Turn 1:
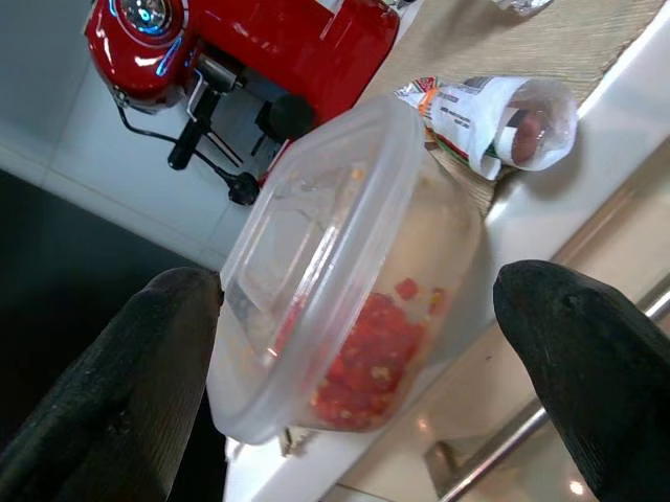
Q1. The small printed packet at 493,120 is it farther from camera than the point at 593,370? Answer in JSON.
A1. {"answer": true}

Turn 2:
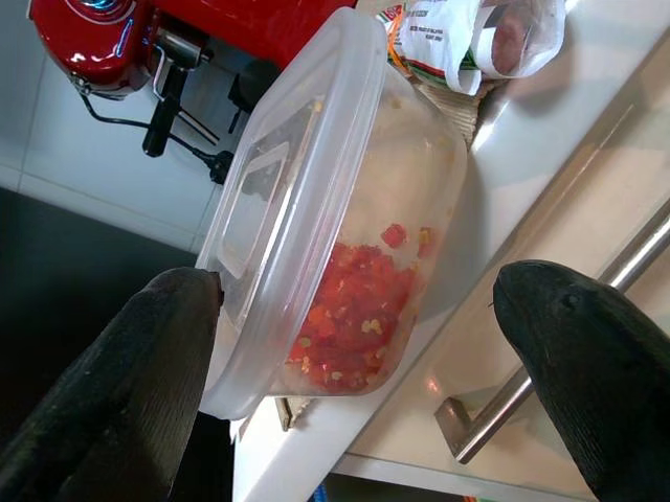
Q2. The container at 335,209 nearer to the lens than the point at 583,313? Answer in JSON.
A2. {"answer": false}

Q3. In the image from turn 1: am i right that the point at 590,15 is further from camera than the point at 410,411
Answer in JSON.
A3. {"answer": false}

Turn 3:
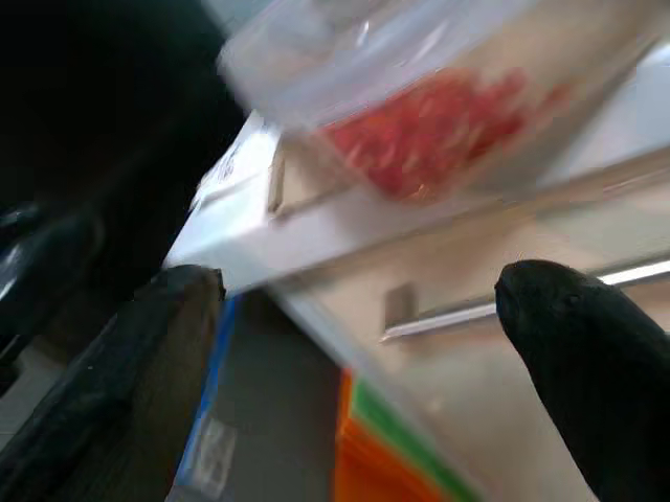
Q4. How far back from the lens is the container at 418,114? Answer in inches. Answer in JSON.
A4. {"answer_in": 5.5}

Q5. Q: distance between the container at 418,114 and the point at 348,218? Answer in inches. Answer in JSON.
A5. {"answer_in": 2.0}

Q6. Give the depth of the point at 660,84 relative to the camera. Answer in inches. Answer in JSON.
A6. {"answer_in": 5.0}

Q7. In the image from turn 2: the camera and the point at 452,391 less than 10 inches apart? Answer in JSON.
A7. {"answer": true}

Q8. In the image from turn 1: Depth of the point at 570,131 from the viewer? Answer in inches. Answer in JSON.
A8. {"answer_in": 5.6}

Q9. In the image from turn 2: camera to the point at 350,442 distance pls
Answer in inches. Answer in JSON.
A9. {"answer_in": 8.1}

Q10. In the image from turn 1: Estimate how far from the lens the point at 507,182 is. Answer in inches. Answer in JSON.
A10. {"answer_in": 6.3}

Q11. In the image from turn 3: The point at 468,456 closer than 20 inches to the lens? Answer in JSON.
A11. {"answer": true}

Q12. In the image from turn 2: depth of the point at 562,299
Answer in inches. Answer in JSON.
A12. {"answer_in": 3.1}

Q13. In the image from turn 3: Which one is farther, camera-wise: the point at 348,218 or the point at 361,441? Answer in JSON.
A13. {"answer": "point at 361,441"}

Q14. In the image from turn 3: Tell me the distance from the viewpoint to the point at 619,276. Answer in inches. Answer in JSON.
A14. {"answer_in": 7.3}

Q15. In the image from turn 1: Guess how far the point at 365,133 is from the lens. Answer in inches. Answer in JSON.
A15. {"answer_in": 5.7}

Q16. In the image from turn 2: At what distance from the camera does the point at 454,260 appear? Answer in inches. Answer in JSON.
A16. {"answer_in": 6.4}

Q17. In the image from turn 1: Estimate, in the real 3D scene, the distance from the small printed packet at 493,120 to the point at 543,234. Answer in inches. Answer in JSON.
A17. {"answer_in": 2.1}

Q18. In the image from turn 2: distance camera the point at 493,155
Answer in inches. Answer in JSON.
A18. {"answer_in": 5.8}

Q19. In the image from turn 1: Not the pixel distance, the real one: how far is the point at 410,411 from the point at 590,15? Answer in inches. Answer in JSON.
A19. {"answer_in": 7.5}

